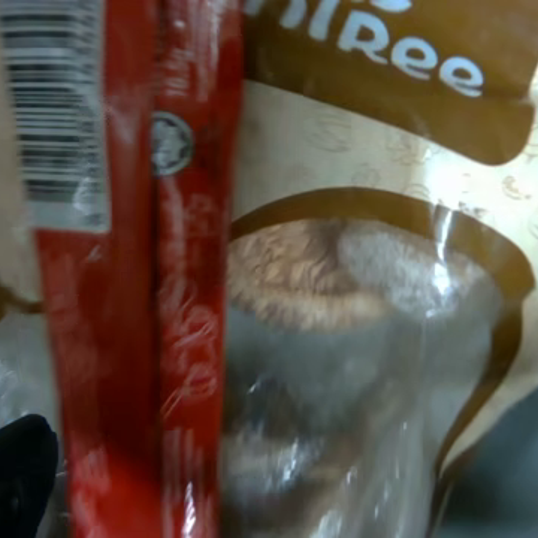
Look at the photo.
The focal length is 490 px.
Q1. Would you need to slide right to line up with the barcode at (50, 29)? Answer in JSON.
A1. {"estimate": false}

